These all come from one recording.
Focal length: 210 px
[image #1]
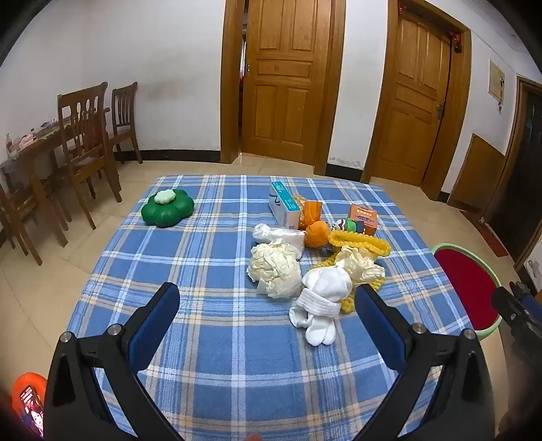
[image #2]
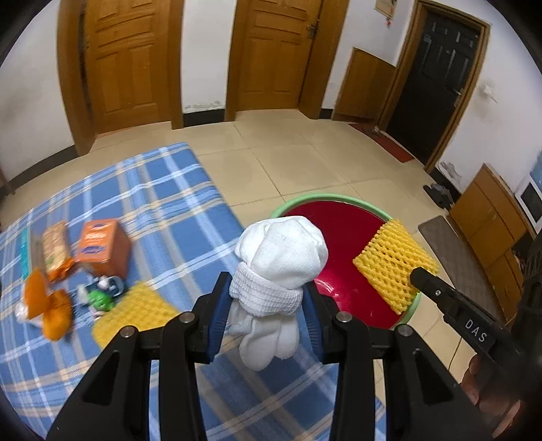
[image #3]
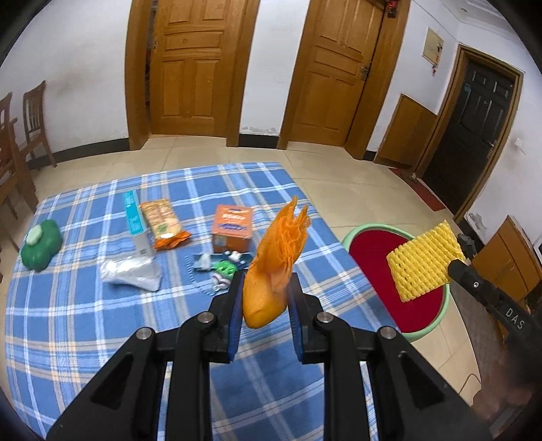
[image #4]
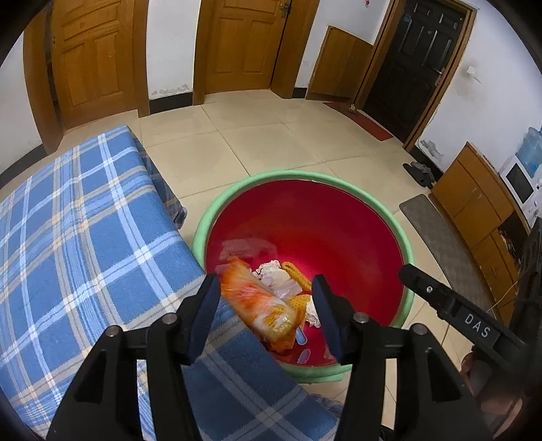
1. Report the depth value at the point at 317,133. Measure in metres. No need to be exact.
About 1.48 metres.
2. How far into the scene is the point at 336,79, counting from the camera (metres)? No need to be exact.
About 1.81 metres.
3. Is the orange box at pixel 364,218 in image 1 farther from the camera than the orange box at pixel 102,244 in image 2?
Yep.
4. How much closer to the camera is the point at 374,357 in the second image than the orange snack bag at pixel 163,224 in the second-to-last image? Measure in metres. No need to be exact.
0.18 metres.
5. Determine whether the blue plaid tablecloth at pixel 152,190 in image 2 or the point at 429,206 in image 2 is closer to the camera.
The blue plaid tablecloth at pixel 152,190 in image 2.
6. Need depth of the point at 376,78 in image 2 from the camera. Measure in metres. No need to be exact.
About 1.68 metres.
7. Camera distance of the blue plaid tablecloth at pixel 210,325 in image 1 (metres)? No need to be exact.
About 0.20 metres.
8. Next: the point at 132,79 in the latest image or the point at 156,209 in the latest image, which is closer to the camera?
The point at 156,209 in the latest image.
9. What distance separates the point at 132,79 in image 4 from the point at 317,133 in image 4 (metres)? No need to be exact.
About 1.57 metres.
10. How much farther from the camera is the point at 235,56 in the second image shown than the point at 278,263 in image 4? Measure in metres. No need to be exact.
0.77 metres.
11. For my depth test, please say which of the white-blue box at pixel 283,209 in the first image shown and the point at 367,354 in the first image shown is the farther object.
The white-blue box at pixel 283,209 in the first image shown.
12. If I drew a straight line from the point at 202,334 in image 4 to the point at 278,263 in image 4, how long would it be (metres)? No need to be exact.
About 0.35 metres.
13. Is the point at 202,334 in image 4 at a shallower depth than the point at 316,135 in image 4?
Yep.
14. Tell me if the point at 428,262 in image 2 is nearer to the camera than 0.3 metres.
Yep.
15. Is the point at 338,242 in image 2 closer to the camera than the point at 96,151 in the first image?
Yep.
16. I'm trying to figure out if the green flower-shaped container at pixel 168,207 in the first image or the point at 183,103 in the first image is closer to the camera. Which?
The green flower-shaped container at pixel 168,207 in the first image.
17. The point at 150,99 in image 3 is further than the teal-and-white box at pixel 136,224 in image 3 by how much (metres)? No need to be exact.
About 1.27 metres.
